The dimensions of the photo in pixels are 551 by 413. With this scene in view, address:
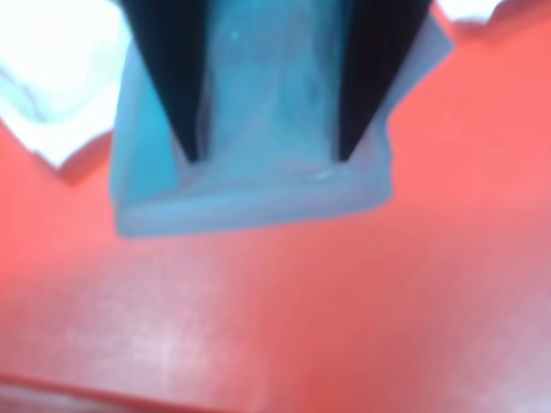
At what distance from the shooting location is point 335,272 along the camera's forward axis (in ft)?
0.717

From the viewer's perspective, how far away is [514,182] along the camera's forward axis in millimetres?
228

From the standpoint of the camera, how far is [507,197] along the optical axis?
226 millimetres

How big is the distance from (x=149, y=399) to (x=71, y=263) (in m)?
0.052

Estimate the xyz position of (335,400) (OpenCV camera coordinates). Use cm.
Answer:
(1.6, 5.4, 20.1)

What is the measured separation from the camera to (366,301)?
21.4 centimetres

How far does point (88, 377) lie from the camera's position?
207mm

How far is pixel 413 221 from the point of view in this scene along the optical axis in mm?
224

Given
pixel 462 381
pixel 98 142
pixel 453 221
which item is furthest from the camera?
pixel 98 142

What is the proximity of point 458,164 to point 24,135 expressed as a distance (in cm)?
14.8

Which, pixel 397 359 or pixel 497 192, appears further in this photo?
pixel 497 192

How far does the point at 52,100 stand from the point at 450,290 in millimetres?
144

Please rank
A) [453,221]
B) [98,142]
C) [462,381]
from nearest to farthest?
[462,381] < [453,221] < [98,142]

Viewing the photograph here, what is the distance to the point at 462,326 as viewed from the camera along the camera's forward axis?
209 mm

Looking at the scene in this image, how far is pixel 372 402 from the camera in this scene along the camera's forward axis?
0.201 meters

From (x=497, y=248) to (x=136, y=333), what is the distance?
0.368ft

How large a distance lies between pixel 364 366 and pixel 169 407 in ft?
0.185

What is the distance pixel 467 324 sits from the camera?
209 mm

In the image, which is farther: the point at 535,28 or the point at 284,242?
the point at 535,28

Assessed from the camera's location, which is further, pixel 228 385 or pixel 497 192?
pixel 497 192

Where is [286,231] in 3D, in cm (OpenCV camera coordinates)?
(0.3, 0.8, 22.6)

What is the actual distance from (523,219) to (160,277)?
114 millimetres

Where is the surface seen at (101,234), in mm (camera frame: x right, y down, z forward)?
(-57, 9, 229)
